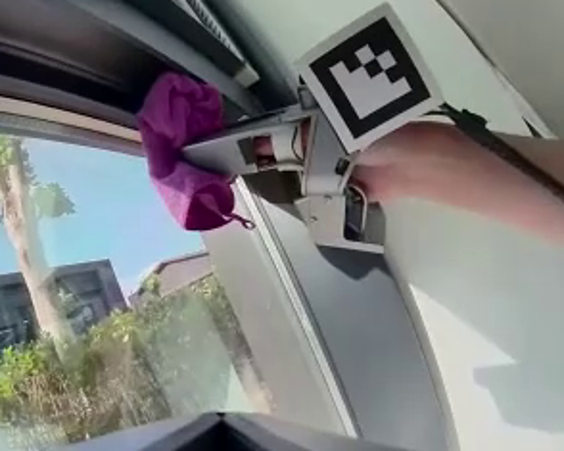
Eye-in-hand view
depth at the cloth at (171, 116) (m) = 0.217
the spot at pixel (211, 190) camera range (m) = 0.236
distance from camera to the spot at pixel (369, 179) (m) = 0.228
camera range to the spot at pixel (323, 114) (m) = 0.179
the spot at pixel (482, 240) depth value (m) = 0.350
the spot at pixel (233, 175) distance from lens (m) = 0.234
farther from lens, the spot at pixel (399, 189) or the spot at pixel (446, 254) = spot at pixel (446, 254)
